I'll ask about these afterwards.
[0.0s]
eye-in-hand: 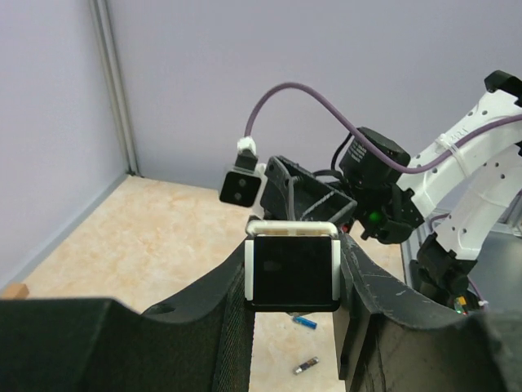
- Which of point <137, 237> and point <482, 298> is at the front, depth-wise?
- Point <482, 298>.
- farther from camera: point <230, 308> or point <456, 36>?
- Point <456, 36>.
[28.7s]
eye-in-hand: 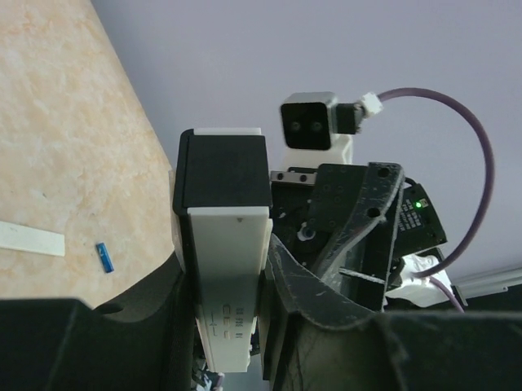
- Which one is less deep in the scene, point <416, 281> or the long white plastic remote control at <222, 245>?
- The long white plastic remote control at <222, 245>.
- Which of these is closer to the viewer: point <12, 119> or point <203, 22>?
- Point <12, 119>.
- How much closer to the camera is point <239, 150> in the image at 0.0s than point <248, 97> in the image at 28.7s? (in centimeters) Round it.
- 37 cm.
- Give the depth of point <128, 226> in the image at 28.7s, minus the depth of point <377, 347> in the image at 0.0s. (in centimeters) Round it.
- 49 cm.
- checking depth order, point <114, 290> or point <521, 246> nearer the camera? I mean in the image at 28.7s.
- Point <114, 290>.
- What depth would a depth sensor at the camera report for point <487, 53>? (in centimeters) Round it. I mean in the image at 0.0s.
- 65 cm.
